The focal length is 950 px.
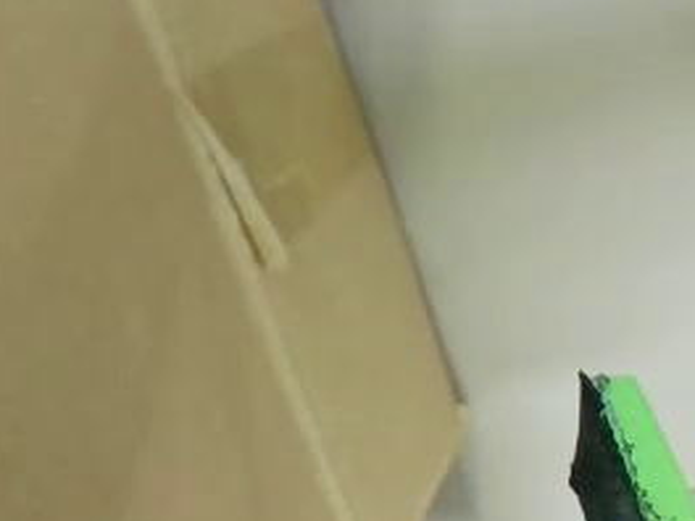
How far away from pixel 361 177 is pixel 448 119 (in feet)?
0.11

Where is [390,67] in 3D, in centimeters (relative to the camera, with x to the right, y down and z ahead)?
(1.4, -6.1, 30.1)

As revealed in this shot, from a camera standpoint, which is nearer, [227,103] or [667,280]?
[227,103]

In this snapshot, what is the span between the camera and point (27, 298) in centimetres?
14.2

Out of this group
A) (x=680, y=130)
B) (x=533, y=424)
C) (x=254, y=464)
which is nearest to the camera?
(x=254, y=464)

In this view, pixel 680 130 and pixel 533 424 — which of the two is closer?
pixel 680 130

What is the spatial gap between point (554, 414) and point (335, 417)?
0.387 ft

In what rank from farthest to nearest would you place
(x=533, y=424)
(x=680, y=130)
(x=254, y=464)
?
(x=533, y=424)
(x=680, y=130)
(x=254, y=464)

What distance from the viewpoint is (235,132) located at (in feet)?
0.74

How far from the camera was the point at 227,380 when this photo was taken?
0.640 feet

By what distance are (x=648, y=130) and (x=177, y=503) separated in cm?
18.4

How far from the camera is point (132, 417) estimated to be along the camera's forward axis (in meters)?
0.16

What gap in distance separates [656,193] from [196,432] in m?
0.17

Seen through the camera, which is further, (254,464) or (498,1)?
(498,1)

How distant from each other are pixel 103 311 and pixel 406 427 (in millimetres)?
145

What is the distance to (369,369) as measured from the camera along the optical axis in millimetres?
268

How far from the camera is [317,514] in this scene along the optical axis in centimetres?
22.0

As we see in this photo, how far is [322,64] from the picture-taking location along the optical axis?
288 millimetres

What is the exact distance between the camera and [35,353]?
0.14 m

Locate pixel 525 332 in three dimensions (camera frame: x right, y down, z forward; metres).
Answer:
(0.060, 0.025, 0.321)

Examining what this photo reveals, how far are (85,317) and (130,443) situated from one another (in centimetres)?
2.3

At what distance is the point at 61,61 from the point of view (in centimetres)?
16.2

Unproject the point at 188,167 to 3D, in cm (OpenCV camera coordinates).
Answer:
(-3.3, -1.9, 19.7)
